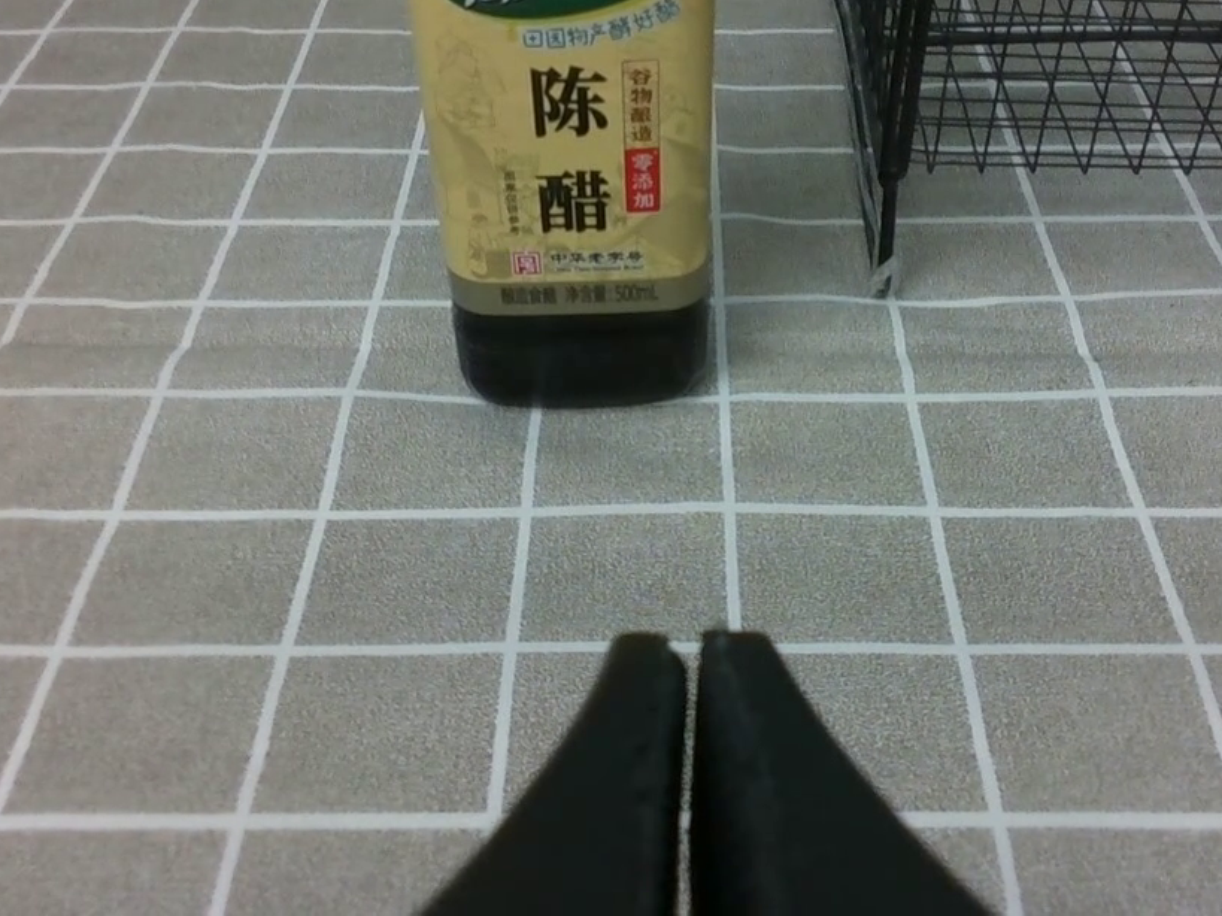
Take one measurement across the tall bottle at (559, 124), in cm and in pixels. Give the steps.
Real size ≈ 6.3 cm
Endpoints: (425, 124), (710, 124)
Size in the image = 710 − 425 = 285 px
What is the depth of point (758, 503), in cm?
32.1
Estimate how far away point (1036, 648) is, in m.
0.290
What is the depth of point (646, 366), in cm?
33.9
